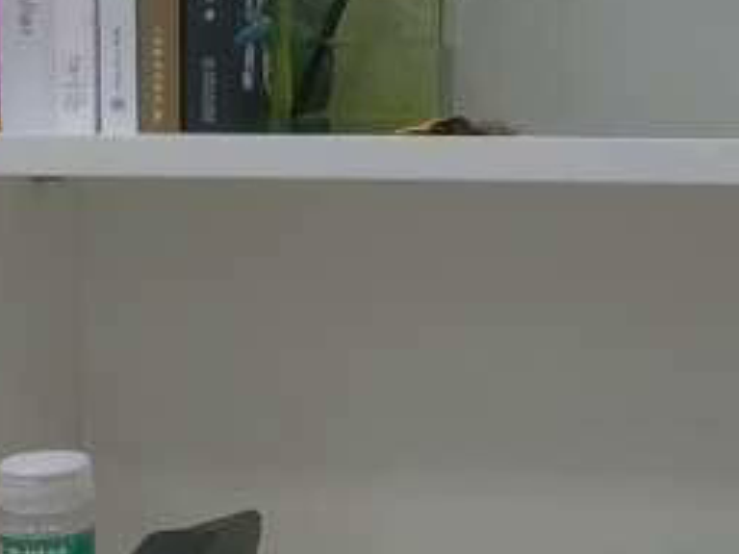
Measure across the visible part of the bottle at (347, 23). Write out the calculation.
True size ≈ 8.8 cm
Endpoints: (275, 23), (445, 23)
Size in the image = 445 - 275 = 170 px
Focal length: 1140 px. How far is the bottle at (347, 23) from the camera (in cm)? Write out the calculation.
Depth = focal length · true size / size in the image = 1140 · 8.8 / 170 = 59.0 cm
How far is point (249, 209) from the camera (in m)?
0.72
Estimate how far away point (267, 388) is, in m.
0.73
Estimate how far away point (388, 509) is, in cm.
72.5
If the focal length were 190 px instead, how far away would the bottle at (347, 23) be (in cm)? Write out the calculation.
Depth = focal length · true size / size in the image = 190 · 8.8 / 170 = 9.8 cm
